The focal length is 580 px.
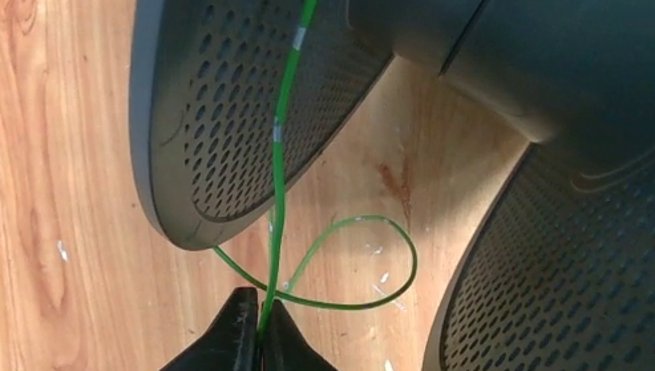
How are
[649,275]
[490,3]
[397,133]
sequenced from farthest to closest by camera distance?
[397,133], [490,3], [649,275]

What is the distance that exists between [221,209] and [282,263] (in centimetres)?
12.9

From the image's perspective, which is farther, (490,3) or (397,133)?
(397,133)

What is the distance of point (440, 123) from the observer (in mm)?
230

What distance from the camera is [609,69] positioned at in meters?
0.097

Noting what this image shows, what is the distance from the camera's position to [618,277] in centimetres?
8.2

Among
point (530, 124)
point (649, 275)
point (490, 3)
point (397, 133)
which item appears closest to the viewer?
point (649, 275)

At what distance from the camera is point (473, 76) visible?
11.6cm

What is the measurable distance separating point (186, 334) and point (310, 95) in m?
0.158

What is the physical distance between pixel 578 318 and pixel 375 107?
6.22 inches

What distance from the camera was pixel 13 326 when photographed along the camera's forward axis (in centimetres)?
24.8

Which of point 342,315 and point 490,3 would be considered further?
point 342,315

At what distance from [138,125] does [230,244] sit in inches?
6.83

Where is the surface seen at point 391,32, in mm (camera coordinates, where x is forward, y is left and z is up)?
(119, -12, 30)

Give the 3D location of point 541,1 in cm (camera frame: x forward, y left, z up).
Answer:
(9.6, -3.3, 2.8)

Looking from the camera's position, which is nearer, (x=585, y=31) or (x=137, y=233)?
(x=585, y=31)

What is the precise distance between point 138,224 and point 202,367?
0.164 metres

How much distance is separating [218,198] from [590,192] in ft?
0.225

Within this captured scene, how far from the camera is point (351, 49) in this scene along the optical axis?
0.129 meters

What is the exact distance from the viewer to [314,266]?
0.769 ft

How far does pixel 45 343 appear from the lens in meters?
0.246

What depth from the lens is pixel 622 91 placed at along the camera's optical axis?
9.8 cm

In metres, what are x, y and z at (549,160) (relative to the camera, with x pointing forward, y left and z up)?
(0.137, -0.050, 0.005)
